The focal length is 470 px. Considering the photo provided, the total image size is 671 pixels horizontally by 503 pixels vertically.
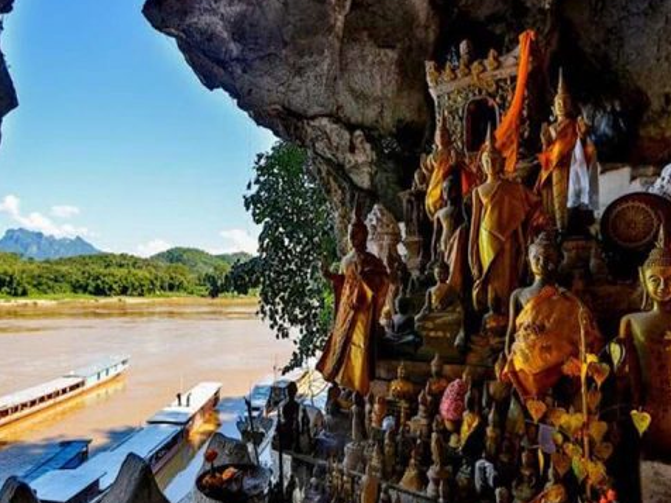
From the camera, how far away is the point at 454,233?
5105mm

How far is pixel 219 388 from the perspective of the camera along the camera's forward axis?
17319 millimetres

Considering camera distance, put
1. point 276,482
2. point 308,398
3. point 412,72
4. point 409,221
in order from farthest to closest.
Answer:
1. point 308,398
2. point 412,72
3. point 409,221
4. point 276,482

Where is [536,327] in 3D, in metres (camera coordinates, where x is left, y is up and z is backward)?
(-1.40, -0.53, -3.25)

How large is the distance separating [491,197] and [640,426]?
2.51 meters

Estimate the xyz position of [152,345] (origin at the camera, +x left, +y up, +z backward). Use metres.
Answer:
(11.78, -6.10, -29.72)

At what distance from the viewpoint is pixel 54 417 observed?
16.0 metres

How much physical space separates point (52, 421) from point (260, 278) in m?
9.51

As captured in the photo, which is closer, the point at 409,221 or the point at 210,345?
the point at 409,221

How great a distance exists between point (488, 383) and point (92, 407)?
17763mm

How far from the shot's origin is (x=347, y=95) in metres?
10.4

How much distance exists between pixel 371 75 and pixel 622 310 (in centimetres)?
750

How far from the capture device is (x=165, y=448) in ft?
38.5

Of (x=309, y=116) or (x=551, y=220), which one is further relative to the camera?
(x=309, y=116)

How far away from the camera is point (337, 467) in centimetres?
372

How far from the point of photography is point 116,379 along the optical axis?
2020 centimetres

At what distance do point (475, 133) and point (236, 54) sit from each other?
5.52 m

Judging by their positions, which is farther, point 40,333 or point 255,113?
point 40,333

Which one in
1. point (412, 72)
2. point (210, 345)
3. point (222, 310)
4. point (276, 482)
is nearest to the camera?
point (276, 482)

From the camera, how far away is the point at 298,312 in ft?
41.7

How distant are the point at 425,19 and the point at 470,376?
26.0 feet

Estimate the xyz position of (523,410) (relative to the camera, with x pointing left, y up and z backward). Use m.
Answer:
(-1.34, -1.14, -3.31)

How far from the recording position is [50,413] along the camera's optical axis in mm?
16032
